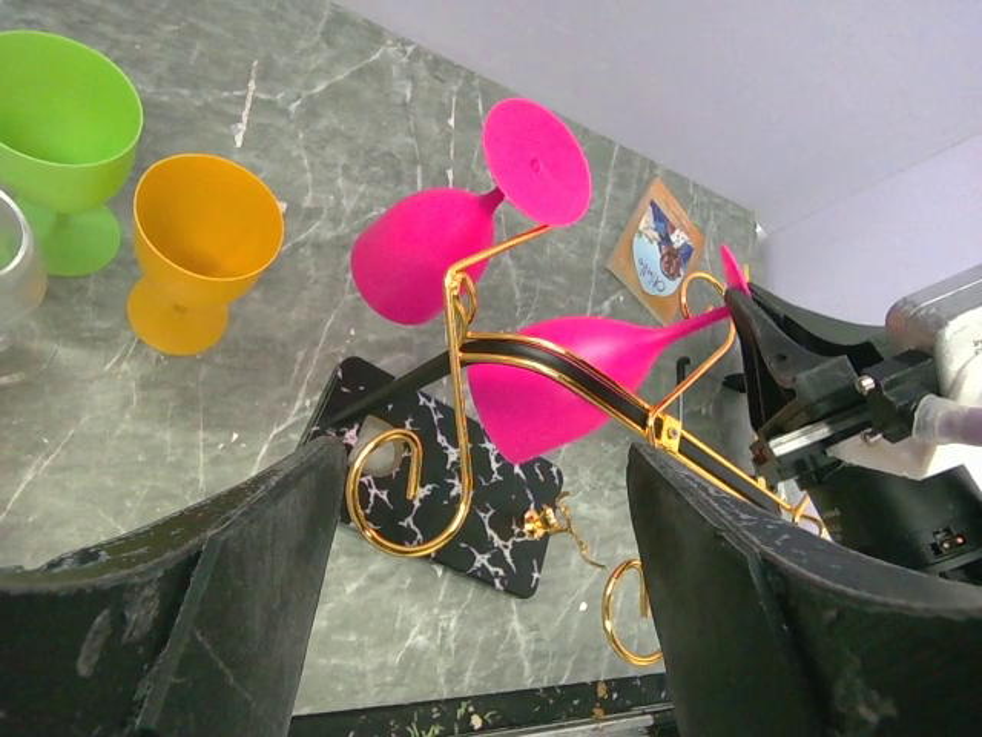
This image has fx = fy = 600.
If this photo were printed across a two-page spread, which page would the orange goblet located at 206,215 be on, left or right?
left
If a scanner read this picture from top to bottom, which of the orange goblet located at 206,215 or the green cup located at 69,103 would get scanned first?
the green cup
